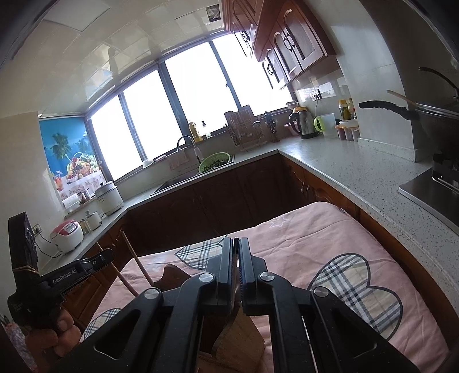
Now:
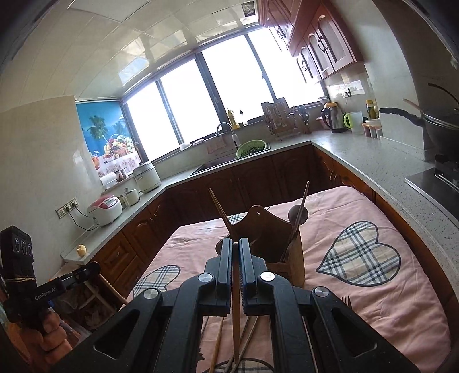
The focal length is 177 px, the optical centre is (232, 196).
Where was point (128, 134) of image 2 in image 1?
[92, 152]
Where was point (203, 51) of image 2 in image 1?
[166, 60]
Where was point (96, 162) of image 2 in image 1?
[59, 183]
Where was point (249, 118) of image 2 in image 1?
[213, 129]
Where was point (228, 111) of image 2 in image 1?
[190, 123]
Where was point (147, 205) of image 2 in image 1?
[108, 230]
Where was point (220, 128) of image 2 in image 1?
[182, 142]
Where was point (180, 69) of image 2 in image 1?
[142, 81]
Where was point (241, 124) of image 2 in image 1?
[204, 136]
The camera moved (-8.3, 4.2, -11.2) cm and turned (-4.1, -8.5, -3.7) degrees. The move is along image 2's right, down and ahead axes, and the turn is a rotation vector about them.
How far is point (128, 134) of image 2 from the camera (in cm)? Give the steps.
Match in image 1: (92, 152)
Lens distortion: too large to triangulate
Estimated depth ≈ 198.1 cm
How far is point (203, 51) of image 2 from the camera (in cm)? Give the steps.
Match in image 1: (166, 60)
Lens distortion: too large to triangulate
Estimated depth ≈ 152.9 cm
